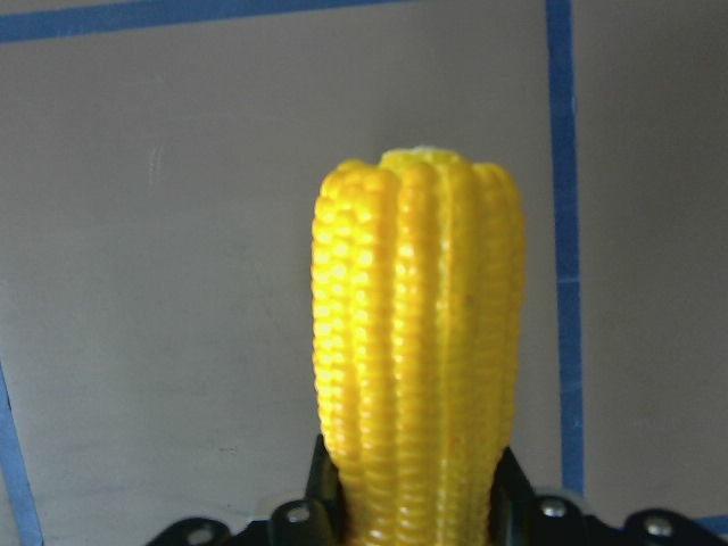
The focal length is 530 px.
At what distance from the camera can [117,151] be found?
20.1 cm

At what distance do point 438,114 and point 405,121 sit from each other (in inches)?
0.51

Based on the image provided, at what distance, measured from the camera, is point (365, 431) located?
11.9cm

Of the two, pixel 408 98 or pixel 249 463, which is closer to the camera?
pixel 408 98

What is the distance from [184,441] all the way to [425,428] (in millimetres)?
146

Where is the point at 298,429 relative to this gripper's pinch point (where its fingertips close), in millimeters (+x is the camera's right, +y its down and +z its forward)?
(-42, 8, 63)

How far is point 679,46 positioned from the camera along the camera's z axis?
0.20 metres

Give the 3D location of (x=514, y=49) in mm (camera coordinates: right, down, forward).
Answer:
(55, -84, 198)

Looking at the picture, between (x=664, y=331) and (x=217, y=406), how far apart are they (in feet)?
0.62

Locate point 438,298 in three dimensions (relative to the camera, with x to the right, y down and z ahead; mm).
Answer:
(15, 6, 110)

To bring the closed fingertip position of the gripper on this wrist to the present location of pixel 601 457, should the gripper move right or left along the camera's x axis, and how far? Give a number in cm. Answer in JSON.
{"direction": "right", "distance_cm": 8.9}

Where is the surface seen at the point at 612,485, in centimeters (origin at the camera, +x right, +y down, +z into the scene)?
(10.8, 9.4, 23.2)

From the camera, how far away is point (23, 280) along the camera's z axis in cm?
21.0

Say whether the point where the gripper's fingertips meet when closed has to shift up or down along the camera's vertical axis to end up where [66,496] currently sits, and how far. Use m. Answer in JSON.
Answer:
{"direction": "down", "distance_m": 0.039}

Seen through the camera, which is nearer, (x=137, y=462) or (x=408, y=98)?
(x=408, y=98)

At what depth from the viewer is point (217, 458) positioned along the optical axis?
22.5 centimetres

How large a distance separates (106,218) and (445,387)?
0.516 ft

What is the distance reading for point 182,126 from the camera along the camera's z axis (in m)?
0.20

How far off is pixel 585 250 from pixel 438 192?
0.413 ft

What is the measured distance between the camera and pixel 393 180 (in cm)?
11.3

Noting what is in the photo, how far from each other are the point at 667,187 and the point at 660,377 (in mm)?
80

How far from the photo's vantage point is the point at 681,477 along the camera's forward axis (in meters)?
0.23

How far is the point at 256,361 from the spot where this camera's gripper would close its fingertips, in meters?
0.09

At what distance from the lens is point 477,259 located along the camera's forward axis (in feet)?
0.36
